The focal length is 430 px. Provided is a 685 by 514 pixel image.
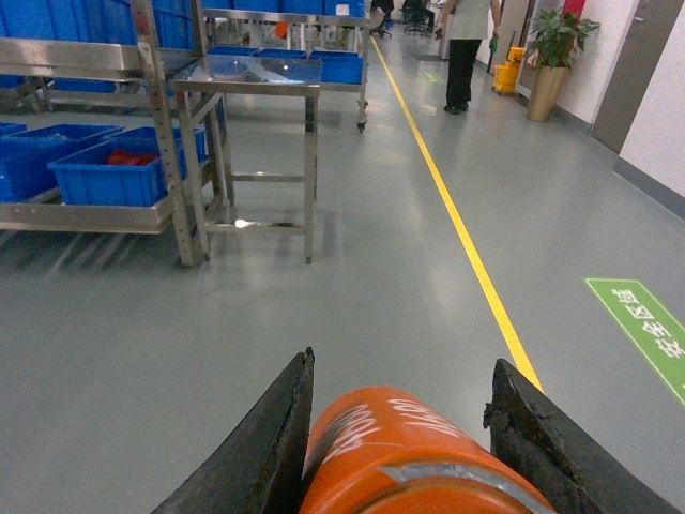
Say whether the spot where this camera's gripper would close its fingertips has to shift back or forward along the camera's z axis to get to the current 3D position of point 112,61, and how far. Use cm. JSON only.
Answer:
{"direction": "forward", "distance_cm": 119.2}

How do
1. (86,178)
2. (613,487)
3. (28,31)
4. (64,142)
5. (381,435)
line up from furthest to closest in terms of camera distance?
(64,142) > (86,178) > (28,31) > (381,435) > (613,487)

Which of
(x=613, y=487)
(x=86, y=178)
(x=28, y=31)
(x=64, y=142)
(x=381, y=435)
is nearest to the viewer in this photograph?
(x=613, y=487)

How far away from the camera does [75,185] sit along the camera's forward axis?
5.130 ft

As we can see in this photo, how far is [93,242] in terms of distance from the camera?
2059mm

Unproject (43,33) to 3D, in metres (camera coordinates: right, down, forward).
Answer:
(-0.907, -0.692, 1.267)

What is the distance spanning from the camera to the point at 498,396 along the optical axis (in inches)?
3.63

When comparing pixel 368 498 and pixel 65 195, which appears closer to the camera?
pixel 368 498

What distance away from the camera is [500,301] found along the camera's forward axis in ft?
6.064

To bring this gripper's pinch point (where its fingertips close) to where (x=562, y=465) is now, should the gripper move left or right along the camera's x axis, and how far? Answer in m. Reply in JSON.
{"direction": "right", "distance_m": 0.024}

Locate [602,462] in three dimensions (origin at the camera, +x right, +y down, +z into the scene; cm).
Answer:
(4.0, 3.1, 6.8)

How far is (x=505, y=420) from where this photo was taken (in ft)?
0.284

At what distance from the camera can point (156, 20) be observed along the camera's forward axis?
1.674 metres

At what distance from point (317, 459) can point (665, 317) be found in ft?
7.305

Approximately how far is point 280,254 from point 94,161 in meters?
0.880

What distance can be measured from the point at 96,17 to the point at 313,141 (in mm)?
784

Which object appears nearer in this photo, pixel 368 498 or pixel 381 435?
pixel 368 498

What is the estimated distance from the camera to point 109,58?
1.288m

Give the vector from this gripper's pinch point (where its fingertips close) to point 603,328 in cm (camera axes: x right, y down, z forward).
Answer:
(102.8, 22.8, 165.1)

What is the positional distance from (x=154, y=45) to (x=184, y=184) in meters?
0.575

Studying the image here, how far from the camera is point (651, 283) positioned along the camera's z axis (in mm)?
2067

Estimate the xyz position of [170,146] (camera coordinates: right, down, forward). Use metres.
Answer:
(-0.668, -0.451, 1.594)

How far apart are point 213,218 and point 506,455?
7.824 feet

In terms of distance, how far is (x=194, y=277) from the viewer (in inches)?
73.52

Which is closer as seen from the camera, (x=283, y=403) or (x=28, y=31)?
(x=283, y=403)

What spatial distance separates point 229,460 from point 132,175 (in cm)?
171.5

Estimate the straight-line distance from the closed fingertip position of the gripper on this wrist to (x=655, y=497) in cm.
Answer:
5.4
